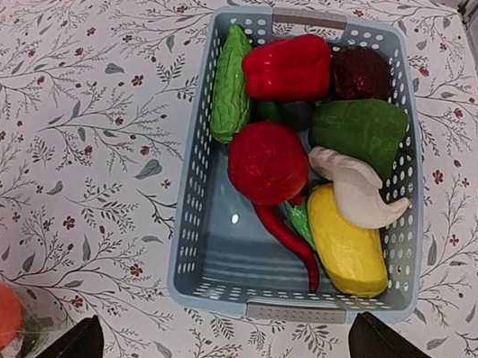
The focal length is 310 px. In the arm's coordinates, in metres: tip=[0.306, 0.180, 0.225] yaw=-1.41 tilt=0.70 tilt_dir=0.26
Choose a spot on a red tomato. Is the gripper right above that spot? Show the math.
Red tomato: pixel (268, 162)
Going straight down, the gripper lands at: (244, 281)
Gap right in the image ≈ 0.025 m
Gap up in the image ≈ 0.099 m
Image right, in the arm's axes = (cos(yaw), sin(yaw)) = (cos(-1.41), sin(-1.41)) = (0.160, -0.987)
Image up, in the arm's axes = (-sin(yaw), cos(yaw)) = (0.987, 0.160)
Move = gap right × image right + gap up × image up = 0.025 × (0.160, -0.987) + 0.099 × (0.987, 0.160) = (0.102, -0.009) m
New position = tip + move = (0.306, 0.180) + (0.102, -0.009) = (0.408, 0.171) m
Distance to move = √(0.102² + (-0.009)²) = 0.102 m
Lined up (within 0.02 m)? 0.102 ≥ 0.02, so no
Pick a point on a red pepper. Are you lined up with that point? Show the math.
Red pepper: pixel (288, 66)
Going straight down, the gripper lands at: (244, 281)
Gap right in the image ≈ 0.050 m
Gap up in the image ≈ 0.187 m
Image right, in the arm's axes = (cos(yaw), sin(yaw)) = (cos(-1.41), sin(-1.41)) = (0.160, -0.987)
Image up, in the arm's axes = (-sin(yaw), cos(yaw)) = (0.987, 0.160)
Move = gap right × image right + gap up × image up = 0.050 × (0.160, -0.987) + 0.187 × (0.987, 0.160) = (0.193, -0.019) m
New position = tip + move = (0.306, 0.180) + (0.193, -0.019) = (0.499, 0.161) m
Distance to move = √(0.193² + (-0.019)²) = 0.194 m
Lined up (within 0.02 m)? 0.194 ≥ 0.02, so no
